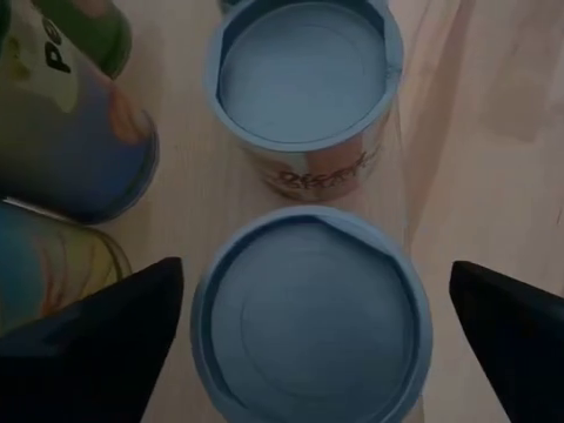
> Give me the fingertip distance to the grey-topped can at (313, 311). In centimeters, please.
1.3 centimeters.
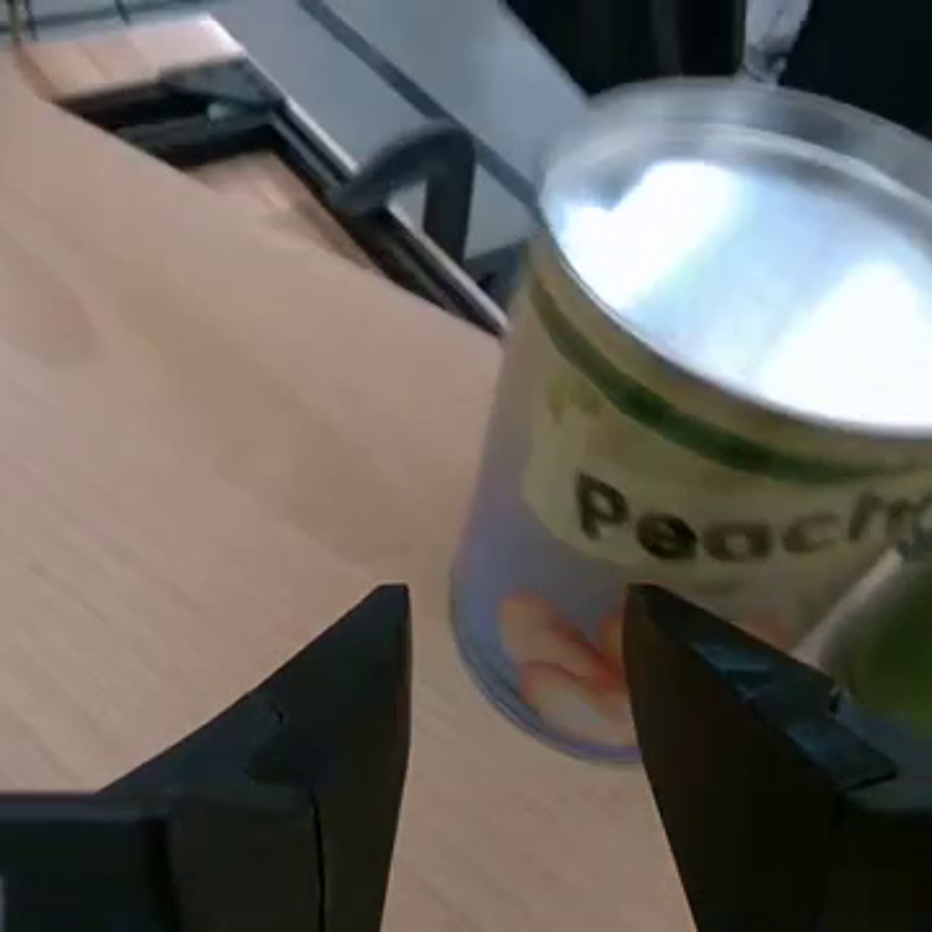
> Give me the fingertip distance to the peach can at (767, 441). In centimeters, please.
3.7 centimeters.
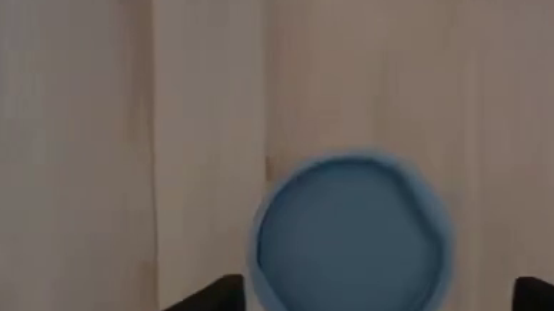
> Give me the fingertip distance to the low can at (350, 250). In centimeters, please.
5.1 centimeters.
